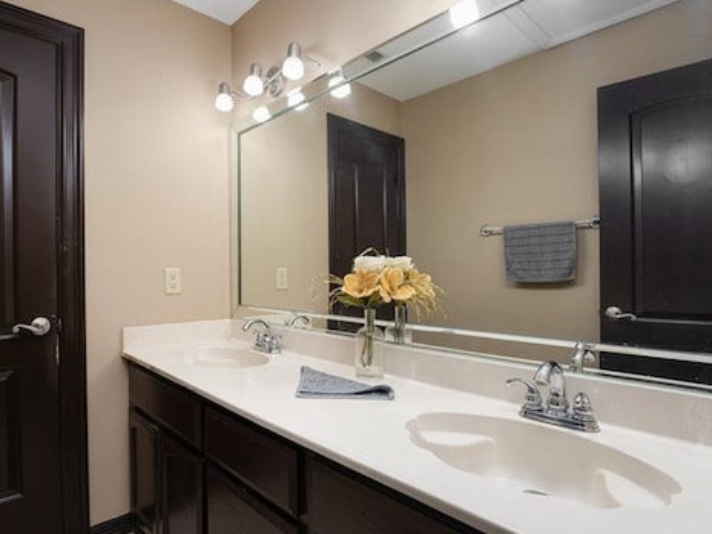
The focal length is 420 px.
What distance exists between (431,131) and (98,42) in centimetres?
145

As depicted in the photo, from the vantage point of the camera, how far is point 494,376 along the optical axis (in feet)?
3.79

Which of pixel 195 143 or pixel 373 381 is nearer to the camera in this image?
pixel 373 381

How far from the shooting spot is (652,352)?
978 mm

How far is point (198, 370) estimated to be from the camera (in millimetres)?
1407

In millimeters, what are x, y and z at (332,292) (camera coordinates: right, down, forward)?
(-103, 101, 1657)

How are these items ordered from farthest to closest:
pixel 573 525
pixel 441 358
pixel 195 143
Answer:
1. pixel 195 143
2. pixel 441 358
3. pixel 573 525

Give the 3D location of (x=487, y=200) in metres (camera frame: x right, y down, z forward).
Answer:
(0.36, -0.19, 1.24)

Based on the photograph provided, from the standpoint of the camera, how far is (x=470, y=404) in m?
1.12

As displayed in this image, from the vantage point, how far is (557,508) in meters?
0.64

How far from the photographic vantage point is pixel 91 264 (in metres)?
1.60

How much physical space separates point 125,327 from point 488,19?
1.73 meters

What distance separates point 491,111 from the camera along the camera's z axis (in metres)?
1.23

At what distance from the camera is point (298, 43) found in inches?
68.0

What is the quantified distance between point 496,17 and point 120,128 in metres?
1.48

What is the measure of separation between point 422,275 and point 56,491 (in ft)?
5.41

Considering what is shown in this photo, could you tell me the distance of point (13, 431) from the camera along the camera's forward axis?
1426 millimetres

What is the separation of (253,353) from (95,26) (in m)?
1.53

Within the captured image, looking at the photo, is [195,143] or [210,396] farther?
[195,143]

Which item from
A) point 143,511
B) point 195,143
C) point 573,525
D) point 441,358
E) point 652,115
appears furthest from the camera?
point 195,143

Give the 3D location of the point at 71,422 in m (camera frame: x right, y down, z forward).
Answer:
(-1.15, 0.63, 1.55)

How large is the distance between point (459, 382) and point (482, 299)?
0.80ft
